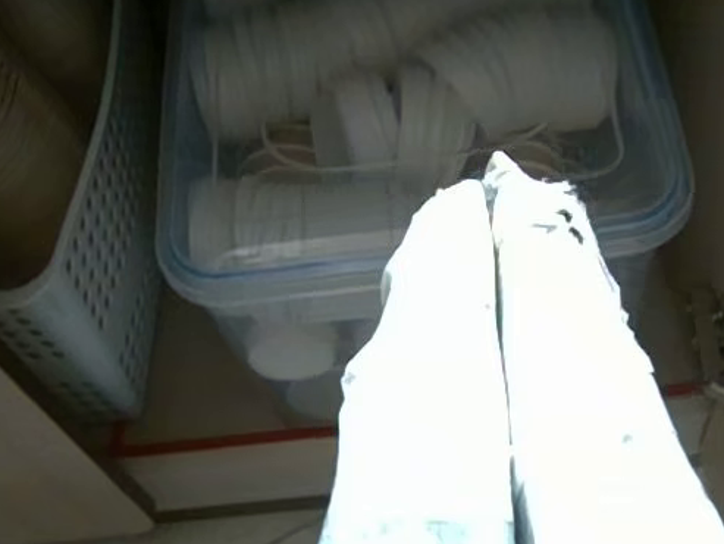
Of the spot at (x=185, y=347) and the spot at (x=686, y=328), which has the smaller depth?
a) the spot at (x=686, y=328)
b) the spot at (x=185, y=347)

a)

Of the spot at (x=28, y=235) and the spot at (x=11, y=374), which has the smaller depth?
a) the spot at (x=28, y=235)
b) the spot at (x=11, y=374)

b)

Of the spot at (x=172, y=203) and the spot at (x=169, y=481), which has the smaller depth?
a) the spot at (x=169, y=481)
b) the spot at (x=172, y=203)

b)

Check whether the distance from the camera to the spot at (x=251, y=158) exceeds 50 in.
a) Yes
b) No

b)

Taking depth into account, what's the distance between the spot at (x=172, y=203) and the spot at (x=686, y=328)?
a) 14.0 in
b) 20.7 in

a)

